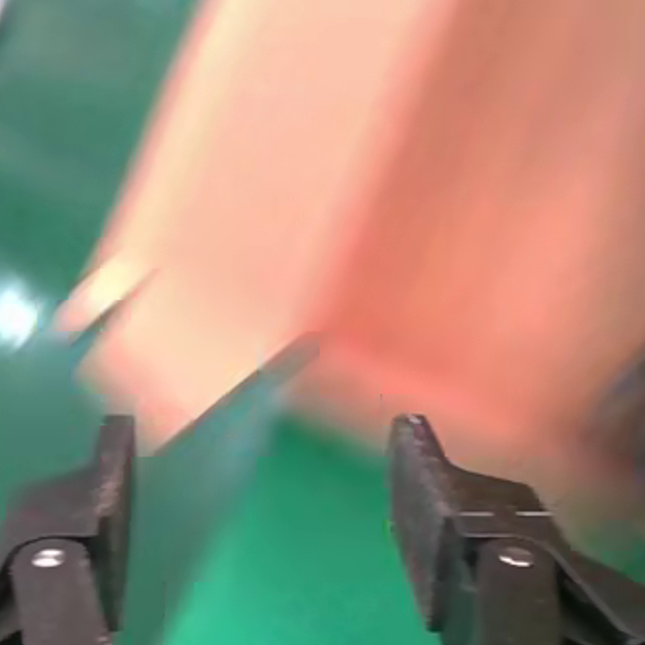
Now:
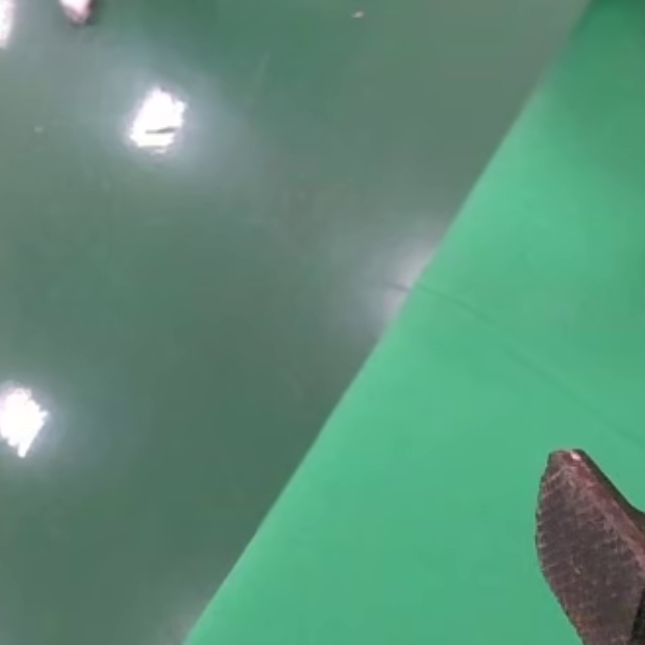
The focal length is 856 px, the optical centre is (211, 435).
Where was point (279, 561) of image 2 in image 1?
out of view
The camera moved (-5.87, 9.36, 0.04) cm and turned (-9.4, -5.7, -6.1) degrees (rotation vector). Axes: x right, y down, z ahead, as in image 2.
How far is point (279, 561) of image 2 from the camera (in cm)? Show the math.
Same point in image 1: out of view, so can't triangulate
Depth ≈ 40.3 cm
